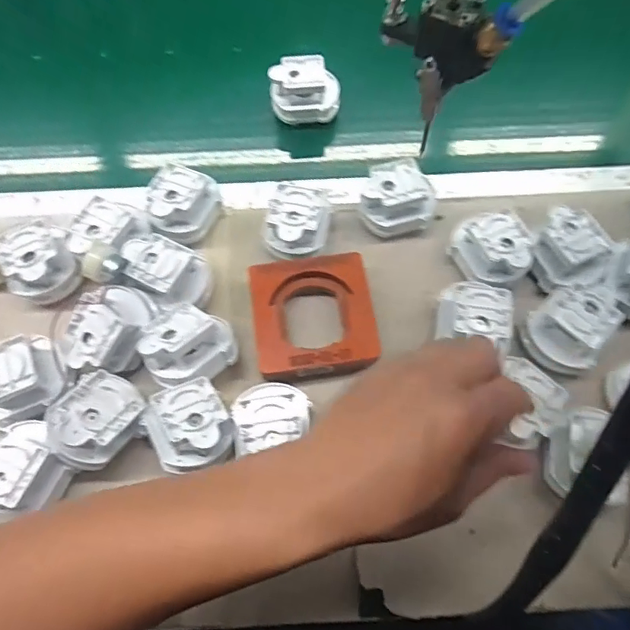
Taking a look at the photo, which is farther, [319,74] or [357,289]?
[319,74]

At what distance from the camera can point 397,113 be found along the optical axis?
0.565 m

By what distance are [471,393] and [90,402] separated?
0.873 ft

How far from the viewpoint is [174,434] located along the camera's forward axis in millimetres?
344

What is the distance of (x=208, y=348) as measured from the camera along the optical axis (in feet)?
1.295

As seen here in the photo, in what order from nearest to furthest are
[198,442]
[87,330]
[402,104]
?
[198,442]
[87,330]
[402,104]

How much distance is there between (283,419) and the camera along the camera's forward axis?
0.360 meters

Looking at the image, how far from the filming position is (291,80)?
0.501 meters

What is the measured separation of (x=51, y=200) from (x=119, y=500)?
359 mm

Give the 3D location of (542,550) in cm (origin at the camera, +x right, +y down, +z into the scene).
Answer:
(11.1, 11.5, 24.3)

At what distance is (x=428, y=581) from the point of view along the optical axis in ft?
1.162

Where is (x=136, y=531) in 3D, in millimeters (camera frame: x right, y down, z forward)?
(-86, 104, 239)

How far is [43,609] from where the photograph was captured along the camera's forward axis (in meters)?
0.221

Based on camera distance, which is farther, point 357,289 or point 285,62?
point 285,62

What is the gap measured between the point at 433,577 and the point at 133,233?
0.366 m

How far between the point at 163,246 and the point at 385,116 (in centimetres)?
30.7

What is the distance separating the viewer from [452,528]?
1.213 ft

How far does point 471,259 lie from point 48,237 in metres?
0.365

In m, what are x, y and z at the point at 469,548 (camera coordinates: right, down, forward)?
(0.113, 0.172, 0.365)

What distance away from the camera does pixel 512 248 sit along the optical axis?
415mm

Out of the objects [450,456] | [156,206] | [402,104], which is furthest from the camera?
[402,104]

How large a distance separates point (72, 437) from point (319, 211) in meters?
0.260

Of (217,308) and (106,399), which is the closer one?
(106,399)
